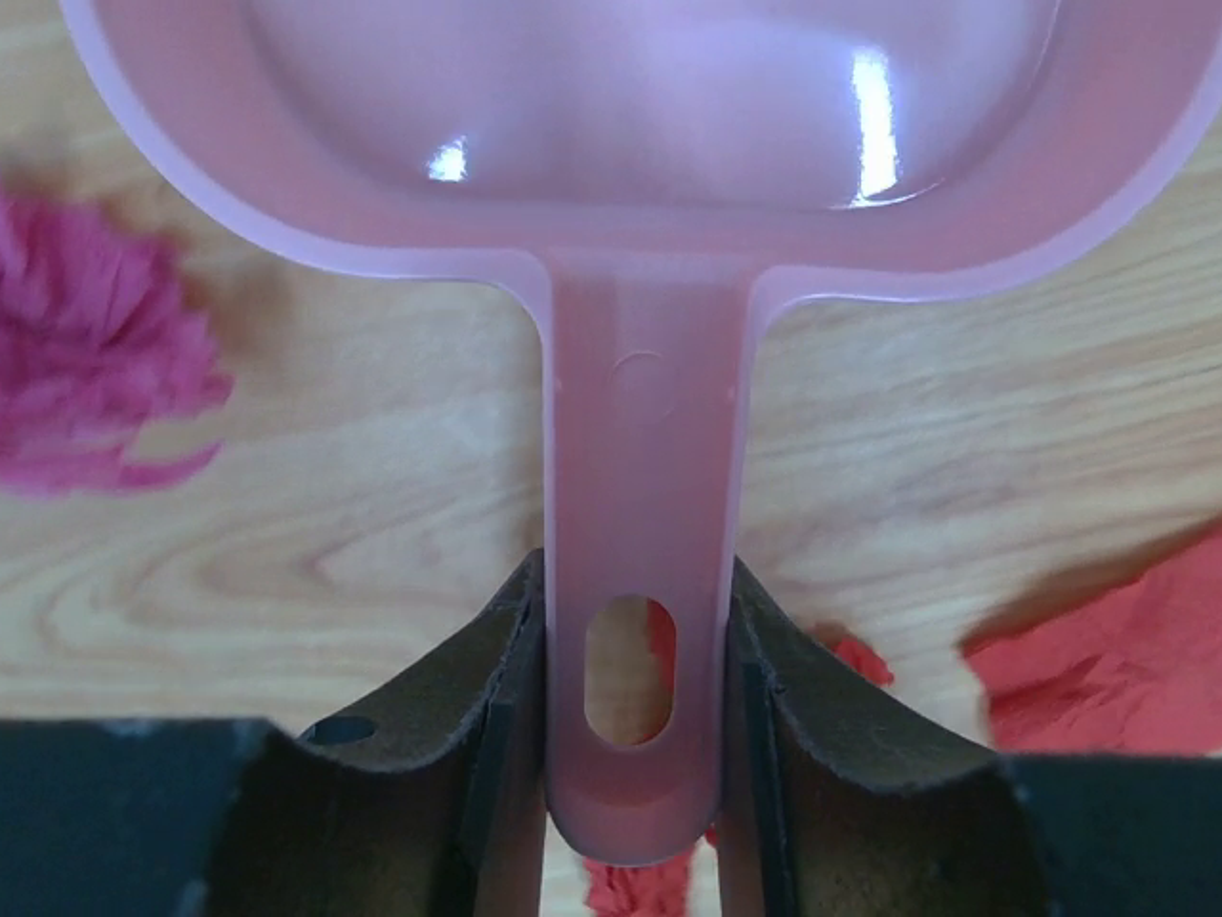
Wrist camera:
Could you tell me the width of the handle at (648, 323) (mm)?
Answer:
Probably around 26 mm.
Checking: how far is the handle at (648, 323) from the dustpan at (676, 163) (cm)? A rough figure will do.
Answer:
About 3 cm apart.
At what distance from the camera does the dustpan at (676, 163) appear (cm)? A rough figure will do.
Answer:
I'd estimate 13 cm.
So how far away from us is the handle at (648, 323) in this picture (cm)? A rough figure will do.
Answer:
The handle at (648, 323) sits about 11 cm away.
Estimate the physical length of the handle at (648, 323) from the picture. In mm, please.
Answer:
It's 83 mm long.
